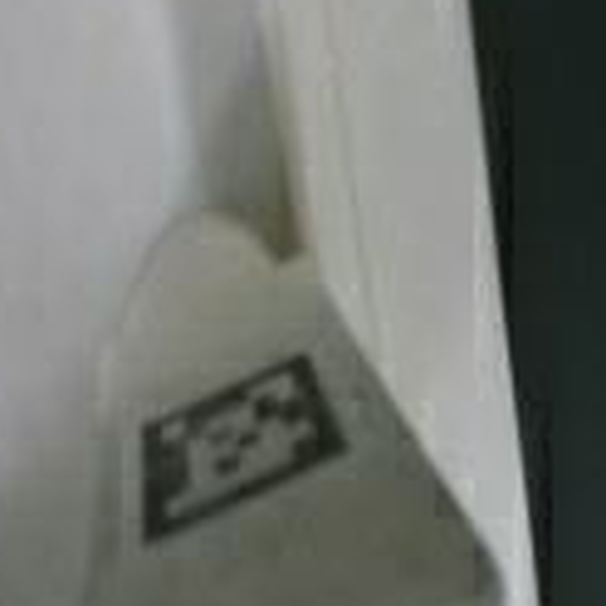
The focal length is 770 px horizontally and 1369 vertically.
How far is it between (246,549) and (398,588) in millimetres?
15

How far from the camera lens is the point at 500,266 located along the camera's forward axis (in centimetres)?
15.6

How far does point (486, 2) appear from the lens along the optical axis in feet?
0.485

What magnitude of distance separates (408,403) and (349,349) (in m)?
0.038

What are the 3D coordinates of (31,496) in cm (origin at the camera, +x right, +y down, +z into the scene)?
(-5.0, 2.0, 14.0)

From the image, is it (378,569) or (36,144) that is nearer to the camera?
(378,569)

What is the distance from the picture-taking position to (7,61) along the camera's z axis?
0.130 meters

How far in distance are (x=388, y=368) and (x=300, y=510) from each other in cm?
5.6

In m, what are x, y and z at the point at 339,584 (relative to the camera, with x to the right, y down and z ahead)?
(0.003, 0.013, 0.062)

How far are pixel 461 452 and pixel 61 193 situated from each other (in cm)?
7.3

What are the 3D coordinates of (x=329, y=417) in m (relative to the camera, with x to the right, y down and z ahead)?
(0.003, 0.007, 0.081)

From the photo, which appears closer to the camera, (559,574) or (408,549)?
(408,549)

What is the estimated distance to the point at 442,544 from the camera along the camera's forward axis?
0.062m

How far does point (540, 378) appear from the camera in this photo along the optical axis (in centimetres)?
16.1

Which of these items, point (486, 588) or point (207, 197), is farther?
point (207, 197)

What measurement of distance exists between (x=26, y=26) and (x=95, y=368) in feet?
0.118

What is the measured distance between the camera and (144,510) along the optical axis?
7.7 centimetres

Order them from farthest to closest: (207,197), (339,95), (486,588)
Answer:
(207,197) > (339,95) > (486,588)

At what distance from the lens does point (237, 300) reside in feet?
0.367

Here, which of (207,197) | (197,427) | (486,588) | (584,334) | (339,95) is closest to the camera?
(486,588)

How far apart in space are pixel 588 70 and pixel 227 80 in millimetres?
70

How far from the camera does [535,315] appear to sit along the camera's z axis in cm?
15.9

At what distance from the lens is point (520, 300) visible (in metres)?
0.158
